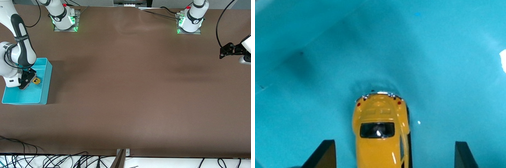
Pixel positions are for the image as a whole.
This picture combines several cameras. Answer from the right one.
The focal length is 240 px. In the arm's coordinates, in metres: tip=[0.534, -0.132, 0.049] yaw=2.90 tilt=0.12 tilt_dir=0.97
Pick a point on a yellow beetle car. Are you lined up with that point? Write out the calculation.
Yellow beetle car: at (381, 147)
Where the gripper would land: (399, 134)
Error right in the picture ~ -0.014 m
Error up in the picture ~ -0.011 m
Picture right, in the arm's axes = (cos(yaw), sin(yaw)) = (cos(2.90), sin(2.90)) = (-0.971, 0.239)
Picture up, in the arm's axes = (-sin(yaw), cos(yaw)) = (-0.239, -0.971)
Move = error right * picture right + error up * picture up = -0.014 * (-0.971, 0.239) + (-0.011) * (-0.239, -0.971) = (0.016, 0.007) m
New position = tip + move = (0.534, -0.132) + (0.016, 0.007) = (0.550, -0.125) m
Length of the move = sqrt(0.016**2 + 0.007**2) = 0.017 m
Lined up (within 0.02 m)? 0.017 < 0.02, so yes
